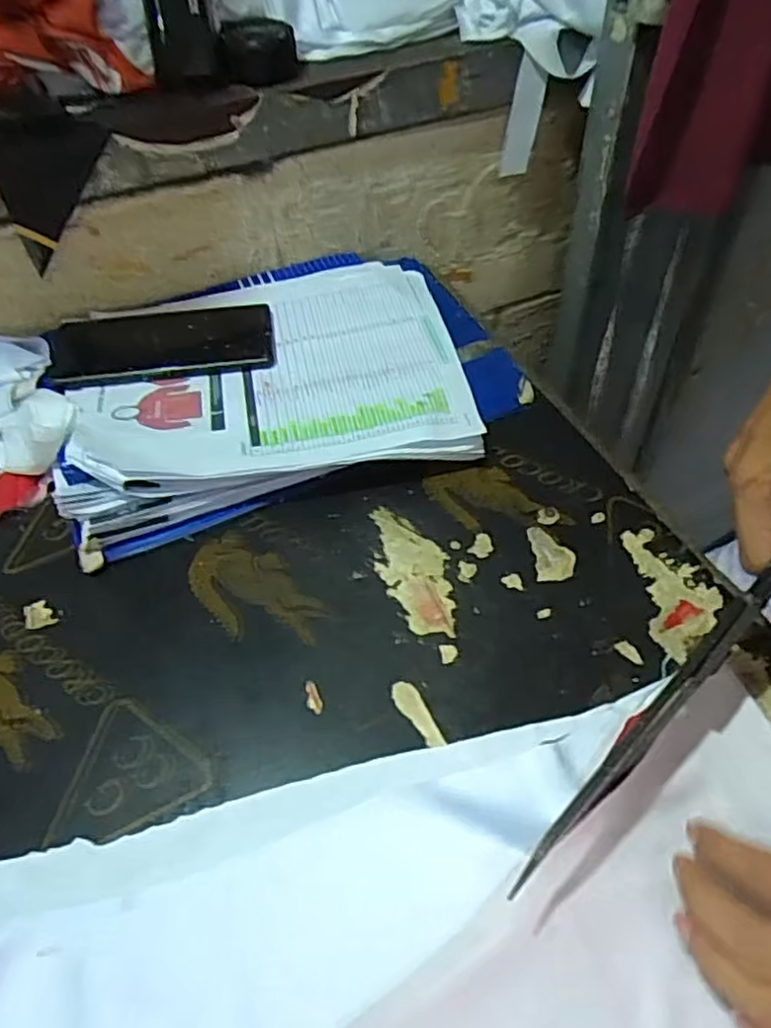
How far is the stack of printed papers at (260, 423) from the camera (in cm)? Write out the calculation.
Opposite edges: (53, 488), (499, 355)
Actual size ≈ 36.4 cm
Apparent size = √((499 − 53)² + (488 − 355)²) = 465 px
Focal length ≈ 690 px
Depth = focal length × actual size ÷ apparent size = 690 × 36.4 ÷ 465 = 54.0 cm
